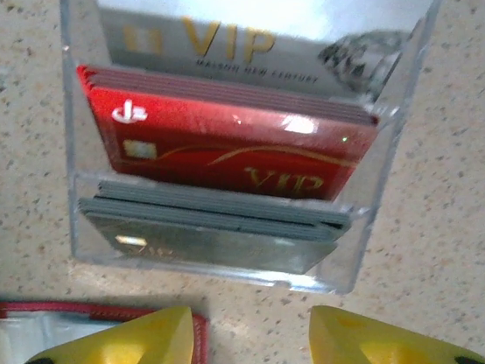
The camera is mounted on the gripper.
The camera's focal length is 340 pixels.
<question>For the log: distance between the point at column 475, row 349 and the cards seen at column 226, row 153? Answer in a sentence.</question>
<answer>I get 178 millimetres.</answer>
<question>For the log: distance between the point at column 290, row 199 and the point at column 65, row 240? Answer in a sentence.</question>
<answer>I get 113 millimetres.</answer>
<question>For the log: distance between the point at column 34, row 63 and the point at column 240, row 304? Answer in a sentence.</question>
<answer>I get 149 millimetres.</answer>
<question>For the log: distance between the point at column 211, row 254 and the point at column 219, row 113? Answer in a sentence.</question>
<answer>I get 65 millimetres.</answer>
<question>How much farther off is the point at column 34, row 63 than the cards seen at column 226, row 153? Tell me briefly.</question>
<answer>Just about 39 millimetres.</answer>
